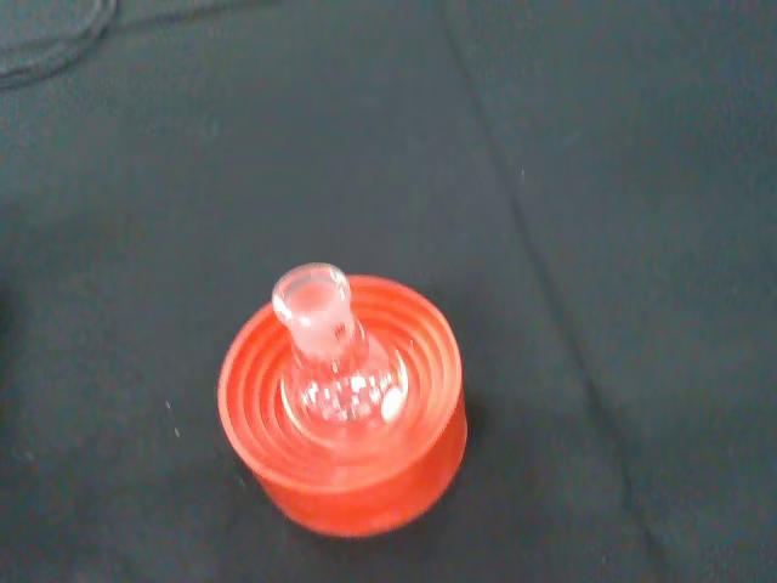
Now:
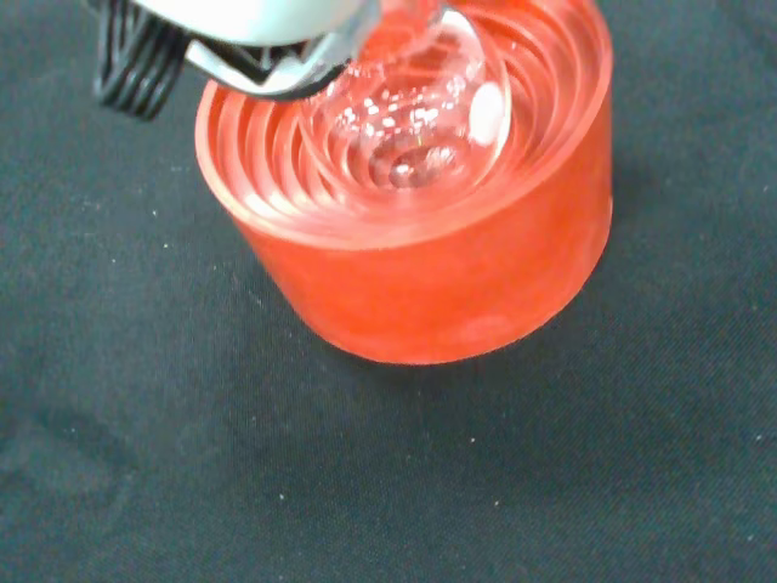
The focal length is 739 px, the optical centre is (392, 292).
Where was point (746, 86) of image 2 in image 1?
[556, 354]
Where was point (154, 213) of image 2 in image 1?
[169, 405]
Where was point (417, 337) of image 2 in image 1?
[343, 525]
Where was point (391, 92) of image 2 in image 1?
[336, 385]
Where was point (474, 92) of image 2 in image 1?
[384, 395]
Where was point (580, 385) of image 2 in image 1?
[439, 557]
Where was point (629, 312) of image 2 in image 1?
[471, 509]
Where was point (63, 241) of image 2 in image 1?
[103, 421]
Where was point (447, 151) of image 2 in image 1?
[367, 420]
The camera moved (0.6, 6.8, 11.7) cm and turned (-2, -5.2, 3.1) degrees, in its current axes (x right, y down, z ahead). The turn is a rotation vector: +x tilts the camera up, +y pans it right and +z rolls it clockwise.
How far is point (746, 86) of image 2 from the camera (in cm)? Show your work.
In image 1: (556, 354)
Lens distortion: small
With the camera's turn undone = (556, 354) rotated by (2, 5.2, -3.1) degrees = (630, 318)
Disparity in y = 318 - 86 = 232 px
Pixels from centre = 318 - 292 = 26 px
Depth = (focal length × move down - pixels from centre × move ahead) / disparity = (739 × 6.8 - 26 × 11.7) / 232 = (5025.2 - 304.2) / 232 = 4721 / 232 = 20.3 cm
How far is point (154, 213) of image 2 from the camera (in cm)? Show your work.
In image 1: (169, 405)
Lens distortion: small
With the camera's turn undone = (169, 405) rotated by (2, 5.2, -3.1) degrees = (247, 386)
Disparity in y = 386 - 213 = 173 px
Pixels from centre = 386 - 292 = 94 px
Depth = (focal length × move down - pixels from centre × move ahead) / disparity = (739 × 6.8 - 94 × 11.7) / 173 = (5025.2 - 1099.8) / 173 = 3925.4 / 173 = 22.7 cm
